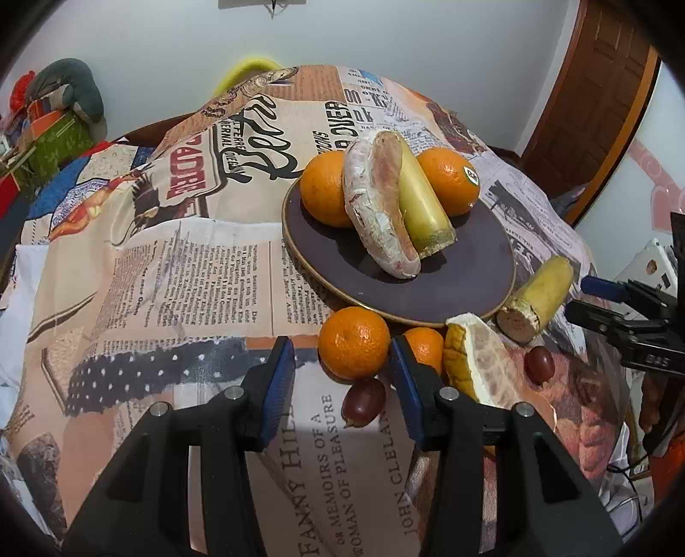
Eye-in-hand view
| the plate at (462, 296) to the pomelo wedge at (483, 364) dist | 2.7 inches |
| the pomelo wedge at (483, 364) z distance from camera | 4.3 inches |
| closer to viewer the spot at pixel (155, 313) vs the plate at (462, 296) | The spot at pixel (155, 313) |
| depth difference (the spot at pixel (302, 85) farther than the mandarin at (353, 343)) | 11.4 inches |
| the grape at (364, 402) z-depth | 4.5 inches |
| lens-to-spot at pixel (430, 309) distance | 6.2 inches |
